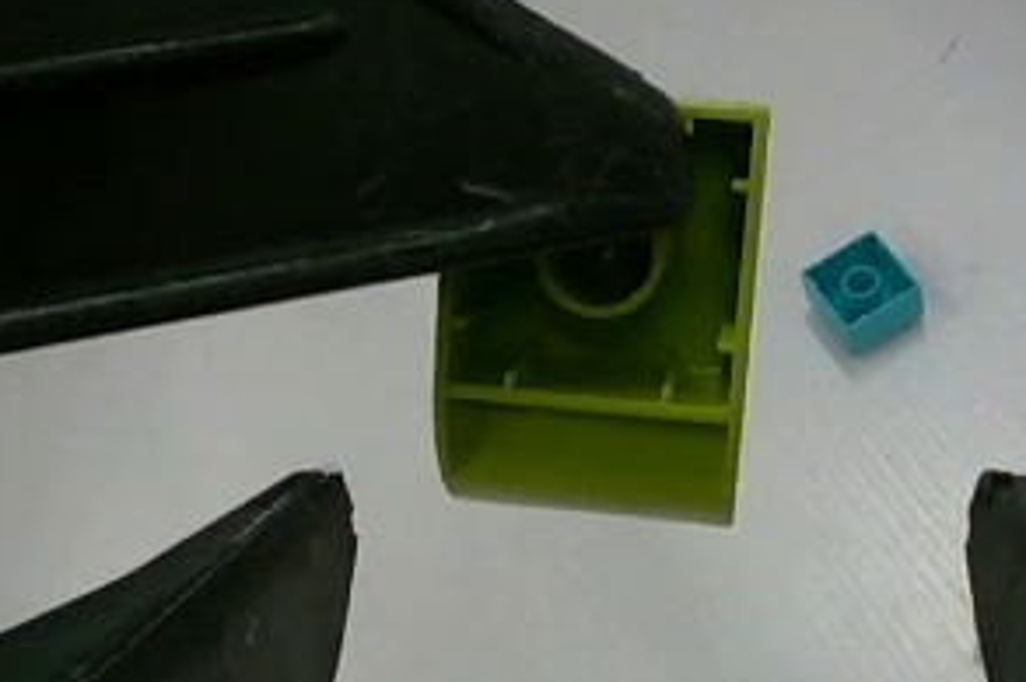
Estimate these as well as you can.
<question>What's the distance to the tiny teal brick at column 863, row 295 from the camera position?
(a) 10 inches
(b) 19 inches</question>
<answer>(b) 19 inches</answer>
<question>Can the hand, opened 2.1 inches, get around the tiny teal brick at column 863, row 295?
(a) Yes
(b) No</question>
<answer>(a) Yes</answer>
